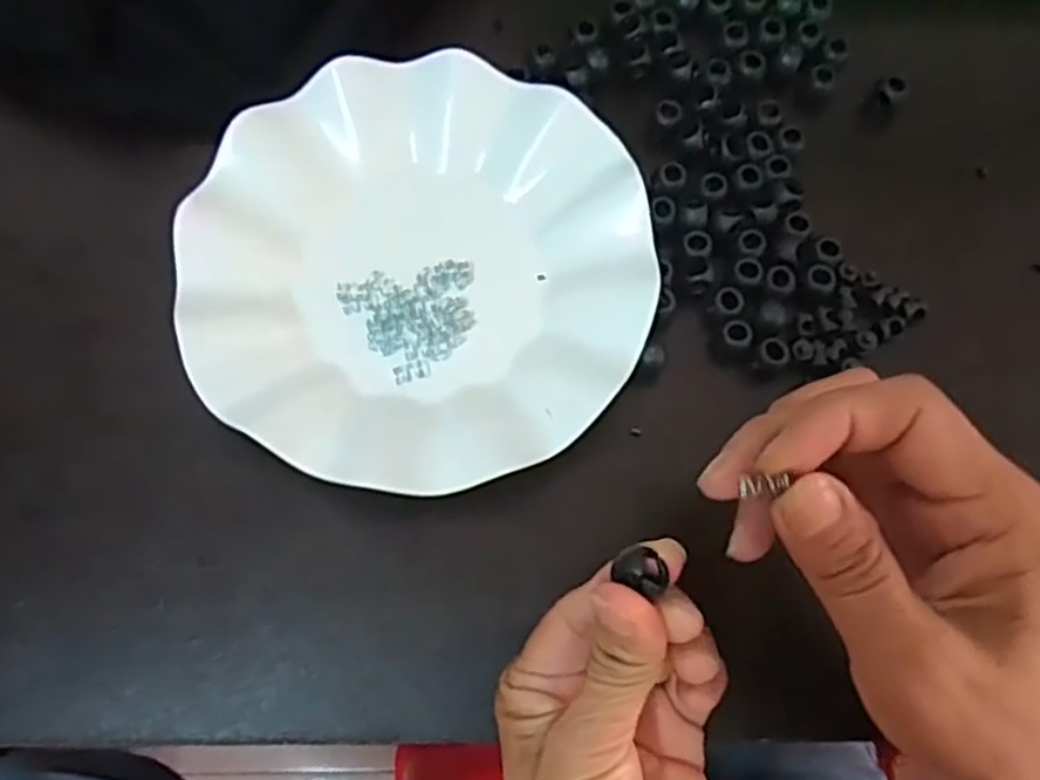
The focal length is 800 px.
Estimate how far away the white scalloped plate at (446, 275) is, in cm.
32.2
